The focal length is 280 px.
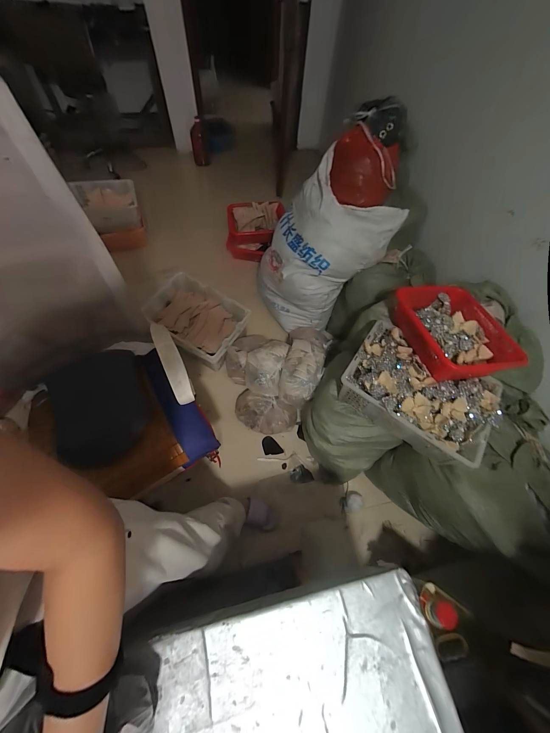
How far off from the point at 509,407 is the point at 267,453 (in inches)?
40.95

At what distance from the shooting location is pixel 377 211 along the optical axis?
121.5cm

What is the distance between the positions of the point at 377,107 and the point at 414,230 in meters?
0.62

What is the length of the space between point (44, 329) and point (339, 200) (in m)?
1.24

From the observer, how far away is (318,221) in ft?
4.10

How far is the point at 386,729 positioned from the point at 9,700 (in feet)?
1.76

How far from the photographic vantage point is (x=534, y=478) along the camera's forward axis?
95.2 centimetres

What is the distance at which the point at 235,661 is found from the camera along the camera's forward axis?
0.47m

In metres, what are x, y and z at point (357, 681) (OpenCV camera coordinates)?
(0.139, 0.530, 0.464)

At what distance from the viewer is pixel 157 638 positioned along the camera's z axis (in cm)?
49.0

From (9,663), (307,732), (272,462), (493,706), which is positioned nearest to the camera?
(9,663)

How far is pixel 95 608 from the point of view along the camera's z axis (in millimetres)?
265

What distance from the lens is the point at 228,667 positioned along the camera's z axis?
46.8 cm

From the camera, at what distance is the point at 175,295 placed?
1.54m

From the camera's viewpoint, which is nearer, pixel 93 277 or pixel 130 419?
pixel 93 277

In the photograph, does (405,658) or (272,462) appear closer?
(405,658)

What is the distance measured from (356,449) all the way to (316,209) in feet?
3.49

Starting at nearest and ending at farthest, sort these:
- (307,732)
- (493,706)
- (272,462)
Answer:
(307,732) < (493,706) < (272,462)

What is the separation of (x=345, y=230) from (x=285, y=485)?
1.18 metres

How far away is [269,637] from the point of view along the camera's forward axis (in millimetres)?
489

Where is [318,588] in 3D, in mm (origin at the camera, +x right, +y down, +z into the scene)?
(83, 430, 533)

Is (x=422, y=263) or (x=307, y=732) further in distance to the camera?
(x=422, y=263)

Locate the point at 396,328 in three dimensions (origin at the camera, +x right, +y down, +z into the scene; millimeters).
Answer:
(475, -150, 1079)
